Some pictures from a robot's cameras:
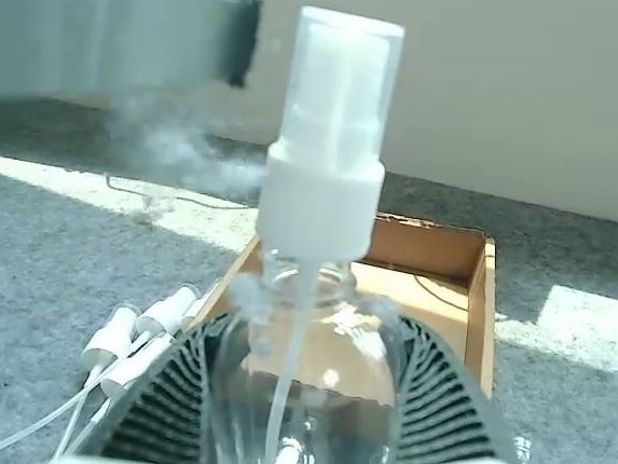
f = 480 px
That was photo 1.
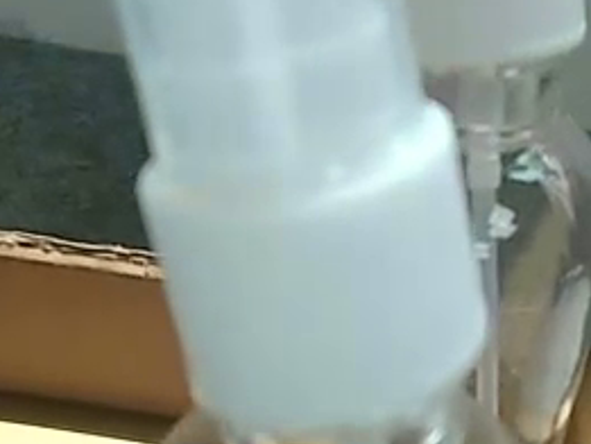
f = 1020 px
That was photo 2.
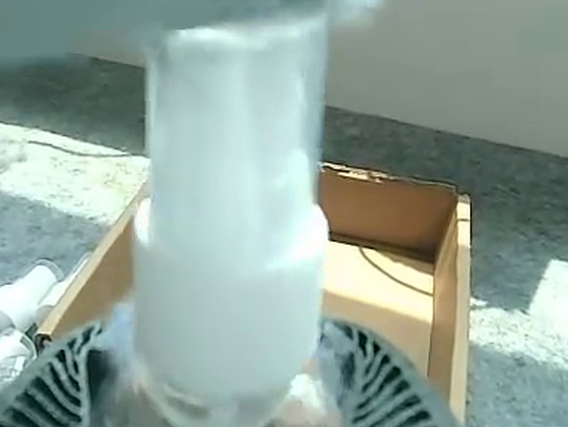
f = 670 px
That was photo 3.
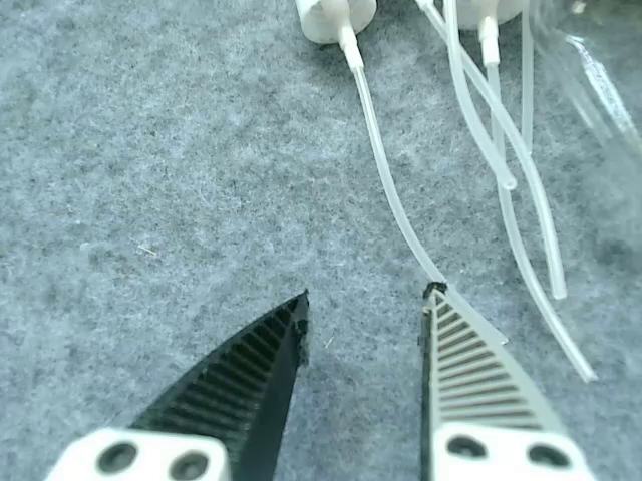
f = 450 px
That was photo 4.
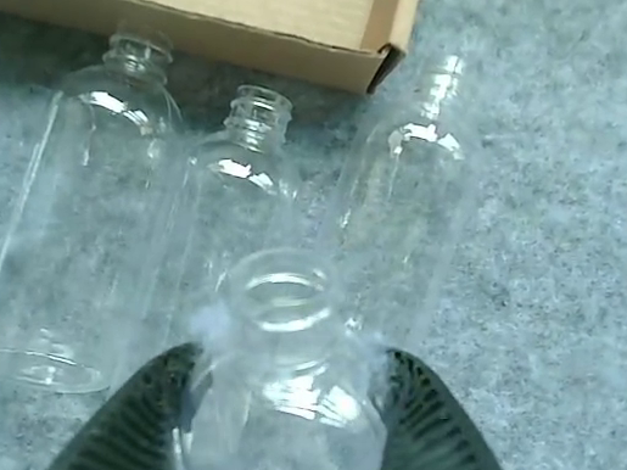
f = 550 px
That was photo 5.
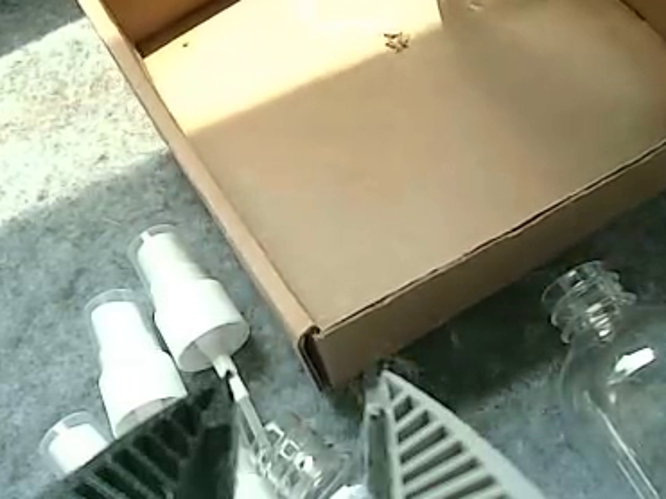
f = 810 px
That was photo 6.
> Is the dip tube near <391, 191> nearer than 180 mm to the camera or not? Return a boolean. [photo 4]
True
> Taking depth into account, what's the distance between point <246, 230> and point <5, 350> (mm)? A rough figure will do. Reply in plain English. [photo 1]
Going straight from point <246, 230> to point <5, 350> covers 181 mm.
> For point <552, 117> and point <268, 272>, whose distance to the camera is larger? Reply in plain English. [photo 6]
Depth comparison of point <552, 117> and point <268, 272>: the farther is point <552, 117>.
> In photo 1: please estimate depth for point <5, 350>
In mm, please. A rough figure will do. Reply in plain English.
From the lens, point <5, 350> is about 296 mm away.
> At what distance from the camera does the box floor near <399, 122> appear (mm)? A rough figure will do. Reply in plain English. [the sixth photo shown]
The estimated depth of the box floor near <399, 122> from the camera is 260 mm.
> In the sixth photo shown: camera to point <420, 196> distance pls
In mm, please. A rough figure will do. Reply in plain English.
Point <420, 196> is at a depth of 247 mm.
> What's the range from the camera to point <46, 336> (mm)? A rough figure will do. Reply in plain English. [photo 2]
Point <46, 336> sits 201 mm from the camera.
